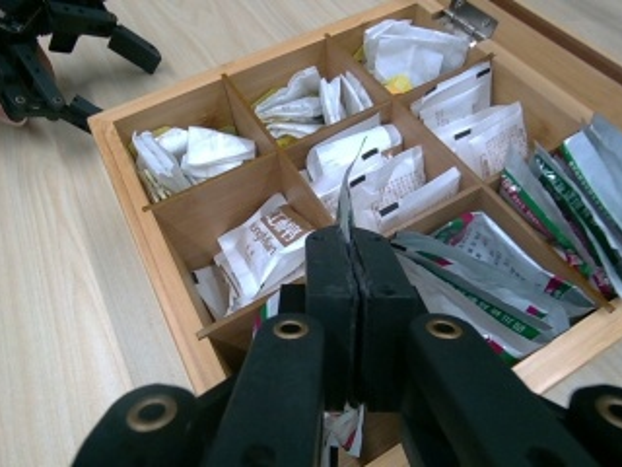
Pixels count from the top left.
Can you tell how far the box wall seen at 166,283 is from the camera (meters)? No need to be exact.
0.17 m
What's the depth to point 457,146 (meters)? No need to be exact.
0.22 m
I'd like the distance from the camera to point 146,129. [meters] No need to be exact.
0.24 m
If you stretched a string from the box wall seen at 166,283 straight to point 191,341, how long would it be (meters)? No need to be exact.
0.03 m
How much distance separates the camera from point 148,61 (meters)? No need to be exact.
0.36 m
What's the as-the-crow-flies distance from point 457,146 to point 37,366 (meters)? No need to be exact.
0.26 m
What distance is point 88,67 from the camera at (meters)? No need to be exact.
0.38 m
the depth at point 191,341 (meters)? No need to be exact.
0.16 m
